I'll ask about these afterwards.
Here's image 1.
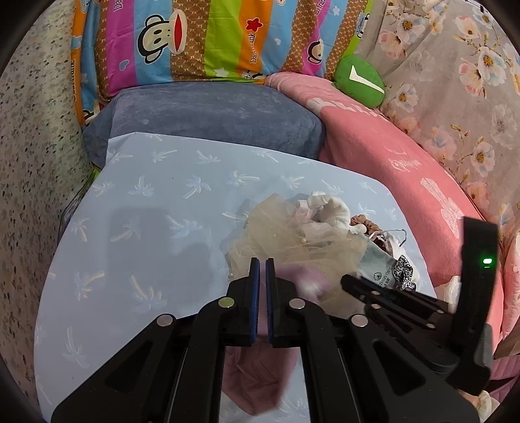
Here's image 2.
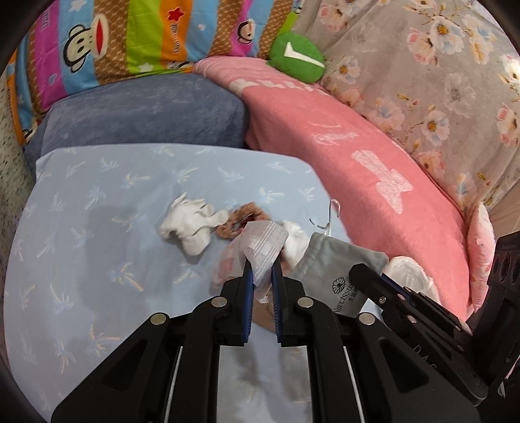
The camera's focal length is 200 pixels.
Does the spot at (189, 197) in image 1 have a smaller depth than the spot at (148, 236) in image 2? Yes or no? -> No
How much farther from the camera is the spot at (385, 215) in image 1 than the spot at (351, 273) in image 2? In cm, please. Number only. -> 23.7
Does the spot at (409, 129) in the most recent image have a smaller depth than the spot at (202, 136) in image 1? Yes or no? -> No
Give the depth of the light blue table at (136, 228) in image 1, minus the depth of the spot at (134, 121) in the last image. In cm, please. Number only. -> -18.2
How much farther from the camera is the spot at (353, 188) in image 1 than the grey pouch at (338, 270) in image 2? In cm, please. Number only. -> 25.0
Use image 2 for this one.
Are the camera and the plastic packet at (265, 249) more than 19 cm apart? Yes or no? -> No
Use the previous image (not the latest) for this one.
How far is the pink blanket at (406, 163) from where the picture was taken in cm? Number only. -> 53.9
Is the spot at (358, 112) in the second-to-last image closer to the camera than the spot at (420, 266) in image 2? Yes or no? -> No
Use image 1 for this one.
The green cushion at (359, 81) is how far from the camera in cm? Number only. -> 89.2
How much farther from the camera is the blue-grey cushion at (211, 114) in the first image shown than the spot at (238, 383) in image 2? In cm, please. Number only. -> 30.9
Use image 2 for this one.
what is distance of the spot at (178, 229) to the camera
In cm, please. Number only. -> 22.6
